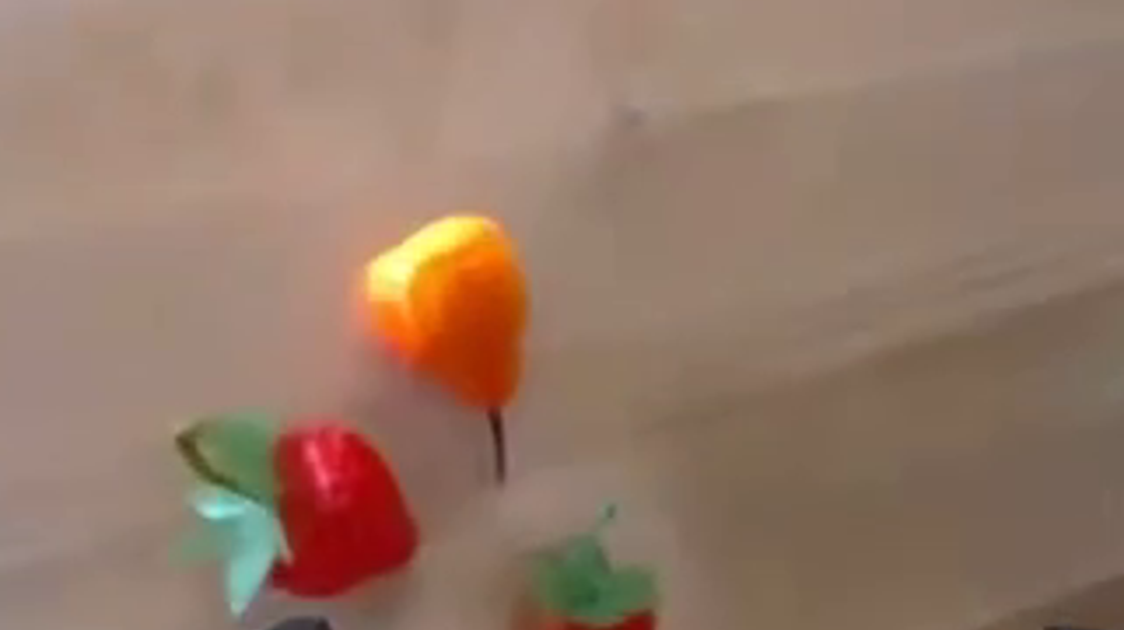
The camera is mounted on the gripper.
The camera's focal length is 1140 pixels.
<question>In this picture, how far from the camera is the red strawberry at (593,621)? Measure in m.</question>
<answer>0.22 metres</answer>
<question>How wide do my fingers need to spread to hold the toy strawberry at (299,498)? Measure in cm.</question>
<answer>4 centimetres</answer>
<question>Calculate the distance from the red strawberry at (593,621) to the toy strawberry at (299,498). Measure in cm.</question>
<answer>6 centimetres</answer>
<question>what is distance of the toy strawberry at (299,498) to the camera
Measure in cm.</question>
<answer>20 centimetres</answer>
